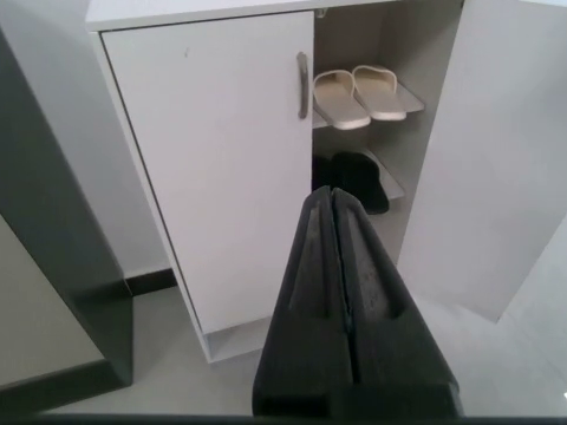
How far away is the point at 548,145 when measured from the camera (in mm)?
586

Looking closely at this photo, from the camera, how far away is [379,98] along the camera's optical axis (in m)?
0.701

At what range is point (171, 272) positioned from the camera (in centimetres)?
109.7

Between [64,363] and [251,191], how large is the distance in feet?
1.755

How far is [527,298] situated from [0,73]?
51.46 inches

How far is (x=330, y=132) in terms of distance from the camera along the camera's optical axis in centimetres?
92.7

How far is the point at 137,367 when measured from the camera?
0.949 metres

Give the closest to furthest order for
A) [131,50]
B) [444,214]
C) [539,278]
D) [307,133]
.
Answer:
[131,50]
[307,133]
[444,214]
[539,278]

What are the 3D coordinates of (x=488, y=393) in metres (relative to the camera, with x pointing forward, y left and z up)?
(0.891, -0.493, -0.436)

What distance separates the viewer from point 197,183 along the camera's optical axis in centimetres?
60.3

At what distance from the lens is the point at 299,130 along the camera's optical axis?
0.595 meters

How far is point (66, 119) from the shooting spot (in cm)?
76.7

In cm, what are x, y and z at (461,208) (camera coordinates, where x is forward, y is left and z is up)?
(73.7, -34.9, 0.8)

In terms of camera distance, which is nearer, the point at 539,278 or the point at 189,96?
the point at 189,96

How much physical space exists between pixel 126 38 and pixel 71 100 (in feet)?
1.219

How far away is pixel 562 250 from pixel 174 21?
4.283 ft

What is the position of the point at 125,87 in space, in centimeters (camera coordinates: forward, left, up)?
(48.3, 19.4, 15.3)

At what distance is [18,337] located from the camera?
0.704 meters

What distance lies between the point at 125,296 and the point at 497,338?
99.8cm

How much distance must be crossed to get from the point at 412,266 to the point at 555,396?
473 millimetres

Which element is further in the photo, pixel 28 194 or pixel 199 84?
pixel 28 194

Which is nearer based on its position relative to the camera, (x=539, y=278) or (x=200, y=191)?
(x=200, y=191)

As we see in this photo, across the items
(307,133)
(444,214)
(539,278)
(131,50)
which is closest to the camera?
(131,50)
